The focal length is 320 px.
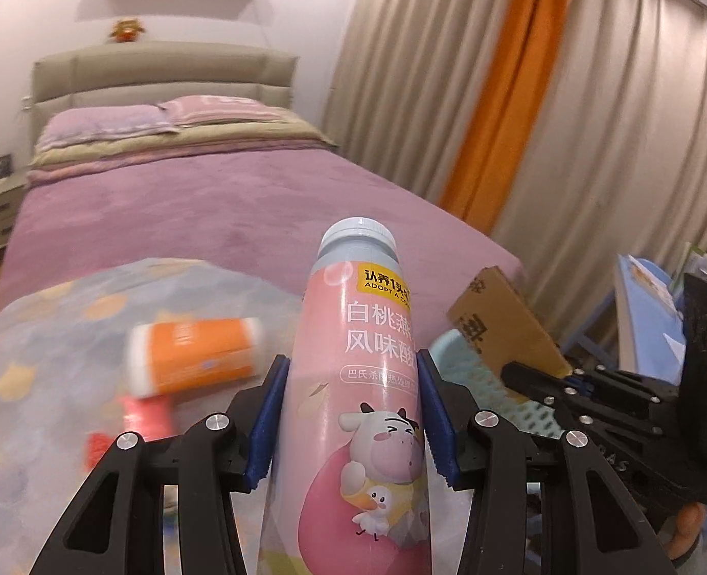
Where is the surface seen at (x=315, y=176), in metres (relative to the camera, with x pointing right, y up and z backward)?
(-0.171, 0.502, -1.359)

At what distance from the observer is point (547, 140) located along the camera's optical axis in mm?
1368

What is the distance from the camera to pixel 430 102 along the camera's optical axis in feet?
5.799

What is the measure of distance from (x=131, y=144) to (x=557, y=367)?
1.558 metres

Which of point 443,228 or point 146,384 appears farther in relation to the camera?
point 443,228

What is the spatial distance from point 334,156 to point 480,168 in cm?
88.0

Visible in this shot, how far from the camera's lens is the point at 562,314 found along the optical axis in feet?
5.241

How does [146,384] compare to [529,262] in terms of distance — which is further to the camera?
[529,262]

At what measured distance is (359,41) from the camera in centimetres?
196.3

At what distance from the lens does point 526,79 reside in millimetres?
1323

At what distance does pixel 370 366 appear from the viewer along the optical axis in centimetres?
9.7

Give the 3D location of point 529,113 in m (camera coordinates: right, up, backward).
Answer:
(1.019, 1.004, -1.414)

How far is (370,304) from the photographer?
116mm

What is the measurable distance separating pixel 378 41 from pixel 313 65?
1.937 ft

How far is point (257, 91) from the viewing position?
183.6 centimetres

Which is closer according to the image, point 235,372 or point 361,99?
point 235,372

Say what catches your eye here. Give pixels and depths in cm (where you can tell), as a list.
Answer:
- pink yogurt bottle [354,379]: 9.3 cm
- cardboard [502,328]

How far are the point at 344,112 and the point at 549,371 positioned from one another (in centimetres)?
261.5
